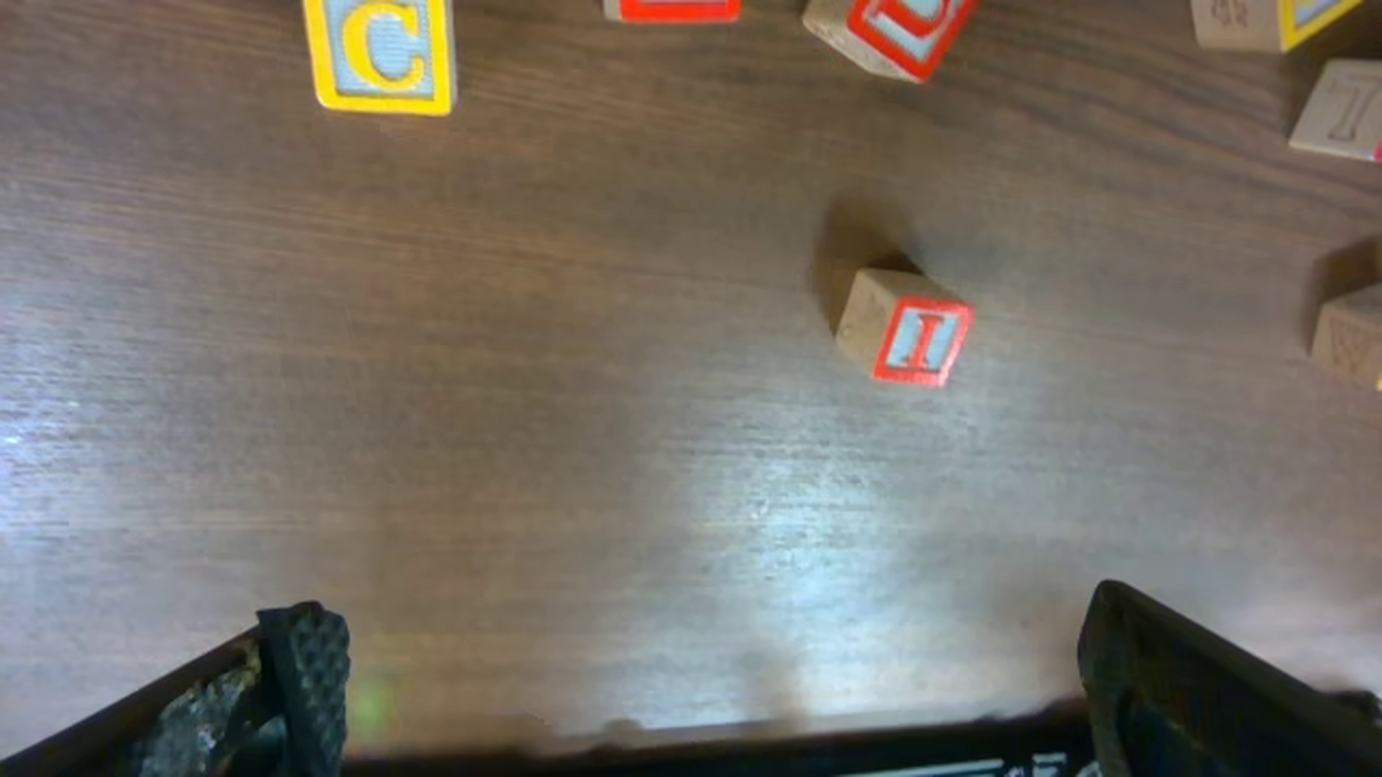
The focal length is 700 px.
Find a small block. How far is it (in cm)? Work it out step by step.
Pixel: (1342, 119)
Opposite edges: (1333, 155), (1348, 61)
Span in the image = √((1348 − 1333)² + (155 − 61)²) = 95 px
Physical span ≈ 3.2 cm
Distance = focal length × physical span ÷ span in the image = 700 × 3.2 ÷ 95 = 23.6 cm
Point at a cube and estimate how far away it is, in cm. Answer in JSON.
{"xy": [895, 33], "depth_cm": 18.3}
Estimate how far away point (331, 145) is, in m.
0.193
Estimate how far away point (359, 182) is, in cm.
19.9
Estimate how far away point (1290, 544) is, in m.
0.397
